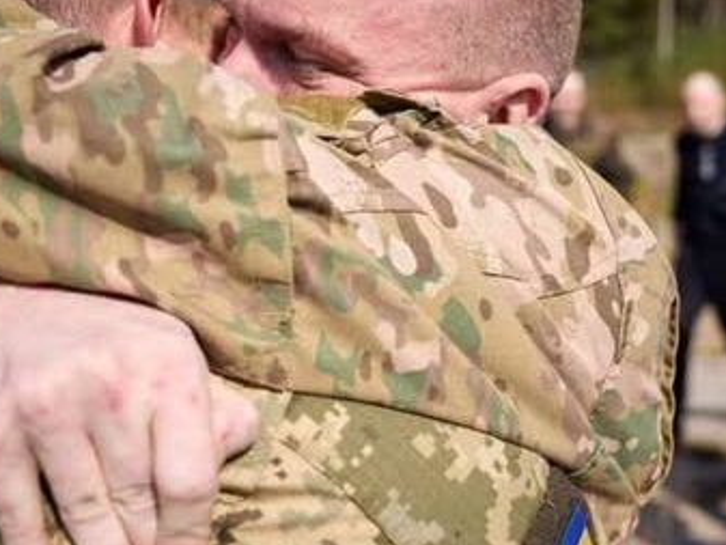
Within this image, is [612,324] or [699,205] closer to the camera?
[612,324]

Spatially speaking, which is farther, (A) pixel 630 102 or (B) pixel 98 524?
(A) pixel 630 102

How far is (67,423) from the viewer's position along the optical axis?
74 cm

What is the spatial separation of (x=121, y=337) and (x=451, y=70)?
0.47 m

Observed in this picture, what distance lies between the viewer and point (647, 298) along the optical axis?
1.05 metres

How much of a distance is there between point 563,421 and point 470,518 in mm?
126

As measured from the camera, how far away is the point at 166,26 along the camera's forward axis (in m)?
1.22

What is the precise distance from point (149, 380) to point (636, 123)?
20.6m

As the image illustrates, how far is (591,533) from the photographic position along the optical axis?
3.20 ft

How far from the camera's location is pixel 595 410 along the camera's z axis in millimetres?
1021

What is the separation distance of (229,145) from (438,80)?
1.20ft

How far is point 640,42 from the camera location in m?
31.8

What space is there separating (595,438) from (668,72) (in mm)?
25502

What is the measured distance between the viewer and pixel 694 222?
5.84 meters

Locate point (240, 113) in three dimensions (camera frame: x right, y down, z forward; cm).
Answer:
(-8, -10, 78)

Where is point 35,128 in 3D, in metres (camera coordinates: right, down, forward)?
(-0.21, -0.09, 0.76)

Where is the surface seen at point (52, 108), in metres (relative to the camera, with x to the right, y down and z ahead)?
(-0.20, -0.10, 0.76)

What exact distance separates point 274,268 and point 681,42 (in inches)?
1139

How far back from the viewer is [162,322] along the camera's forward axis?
30.8 inches

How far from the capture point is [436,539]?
0.83 meters

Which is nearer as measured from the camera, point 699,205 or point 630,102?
point 699,205

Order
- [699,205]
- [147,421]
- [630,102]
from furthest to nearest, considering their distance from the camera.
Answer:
[630,102] > [699,205] > [147,421]

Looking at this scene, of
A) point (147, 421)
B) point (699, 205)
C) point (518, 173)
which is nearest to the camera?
point (147, 421)
